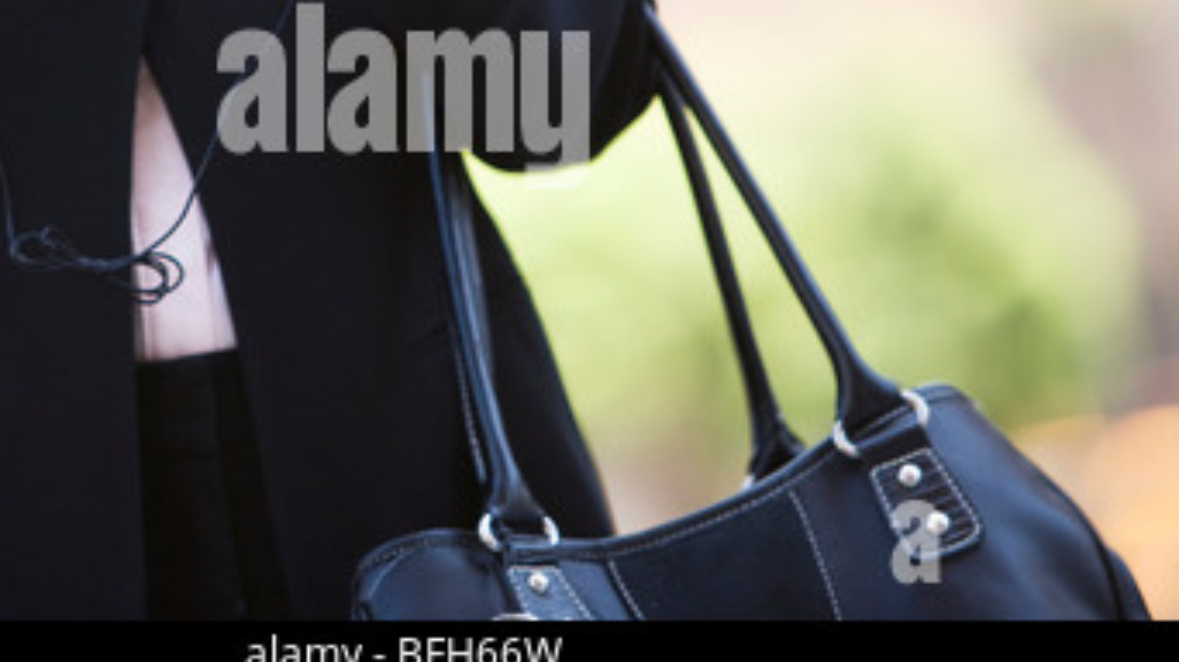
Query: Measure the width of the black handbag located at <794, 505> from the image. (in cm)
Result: 34.3 cm
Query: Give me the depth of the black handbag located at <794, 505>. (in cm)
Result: 158.3 cm
